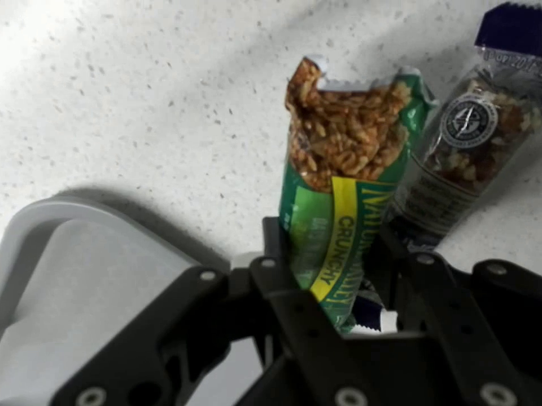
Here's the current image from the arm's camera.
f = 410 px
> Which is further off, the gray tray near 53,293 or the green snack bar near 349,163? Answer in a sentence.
Between the gray tray near 53,293 and the green snack bar near 349,163, the greater distance from the camera belongs to the gray tray.
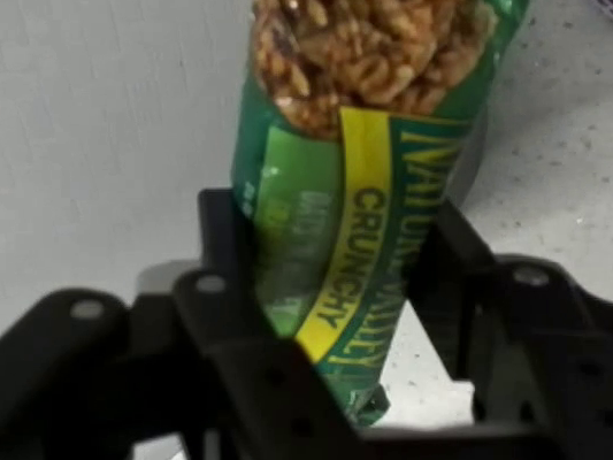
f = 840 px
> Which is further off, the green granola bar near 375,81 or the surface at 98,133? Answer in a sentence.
Between the green granola bar near 375,81 and the surface at 98,133, the greater distance from the camera belongs to the surface at 98,133.
